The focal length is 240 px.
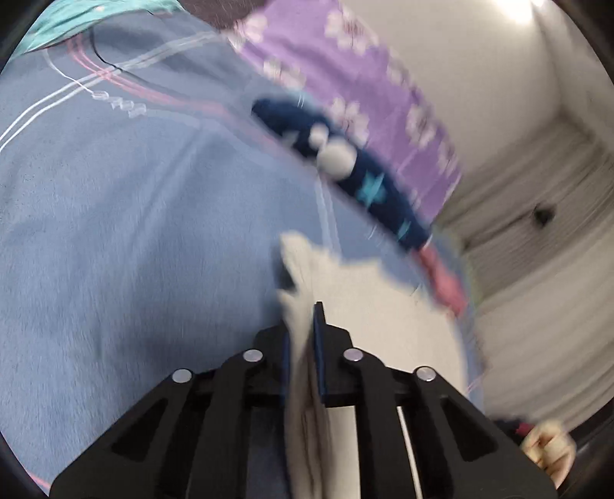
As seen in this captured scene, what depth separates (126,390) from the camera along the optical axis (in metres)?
0.063

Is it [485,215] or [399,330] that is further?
[485,215]

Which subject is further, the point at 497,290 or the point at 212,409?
the point at 497,290

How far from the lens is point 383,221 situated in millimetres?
397

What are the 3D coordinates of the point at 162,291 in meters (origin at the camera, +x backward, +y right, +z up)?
(-0.101, -0.071, -0.021)

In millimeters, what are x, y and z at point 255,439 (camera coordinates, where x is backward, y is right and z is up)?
(-82, -23, -89)

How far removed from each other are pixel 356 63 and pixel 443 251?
2.911ft

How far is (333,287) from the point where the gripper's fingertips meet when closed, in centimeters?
5.4

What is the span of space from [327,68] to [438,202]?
3.335 feet

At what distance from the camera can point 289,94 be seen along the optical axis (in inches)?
22.73

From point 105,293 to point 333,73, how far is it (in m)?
0.984

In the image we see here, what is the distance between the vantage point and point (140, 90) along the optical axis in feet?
0.555

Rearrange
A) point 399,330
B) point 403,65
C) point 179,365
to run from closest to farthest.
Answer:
point 179,365 < point 399,330 < point 403,65

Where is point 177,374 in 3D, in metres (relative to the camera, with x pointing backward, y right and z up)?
(-0.062, -0.043, -0.042)

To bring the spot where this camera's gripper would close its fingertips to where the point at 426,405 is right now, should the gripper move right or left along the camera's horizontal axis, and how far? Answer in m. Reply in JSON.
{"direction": "right", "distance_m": 0.035}

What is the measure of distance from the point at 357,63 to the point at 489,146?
1.280 m

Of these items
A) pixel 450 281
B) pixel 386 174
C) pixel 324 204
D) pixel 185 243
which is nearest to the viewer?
pixel 185 243

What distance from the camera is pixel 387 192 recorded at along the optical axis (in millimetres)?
382

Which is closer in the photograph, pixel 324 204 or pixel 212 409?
pixel 212 409

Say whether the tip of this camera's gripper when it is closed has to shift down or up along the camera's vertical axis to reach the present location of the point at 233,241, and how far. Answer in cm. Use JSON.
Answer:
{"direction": "up", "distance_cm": 4.0}

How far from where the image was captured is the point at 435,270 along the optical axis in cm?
46.4

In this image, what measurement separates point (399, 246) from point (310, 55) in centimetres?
77.9

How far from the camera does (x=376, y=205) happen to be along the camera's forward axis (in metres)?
0.387

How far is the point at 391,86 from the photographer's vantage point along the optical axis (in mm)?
827

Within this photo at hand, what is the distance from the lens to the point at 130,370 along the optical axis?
70 mm

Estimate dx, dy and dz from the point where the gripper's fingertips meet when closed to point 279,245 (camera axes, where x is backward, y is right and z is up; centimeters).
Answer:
(-4.7, -1.8, 3.8)

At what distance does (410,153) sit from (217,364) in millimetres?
1235
